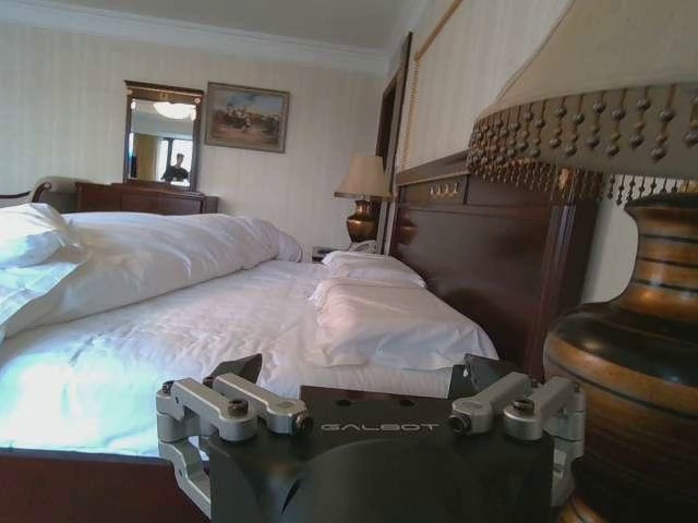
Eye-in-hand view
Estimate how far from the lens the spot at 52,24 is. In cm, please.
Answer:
approx. 399.1 cm
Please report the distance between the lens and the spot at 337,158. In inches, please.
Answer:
approx. 171.7 in
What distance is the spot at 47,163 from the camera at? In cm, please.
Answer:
approx. 417.5 cm
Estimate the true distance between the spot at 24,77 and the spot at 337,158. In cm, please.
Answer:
approx. 308.0 cm
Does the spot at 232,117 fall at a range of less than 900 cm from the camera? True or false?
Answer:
true
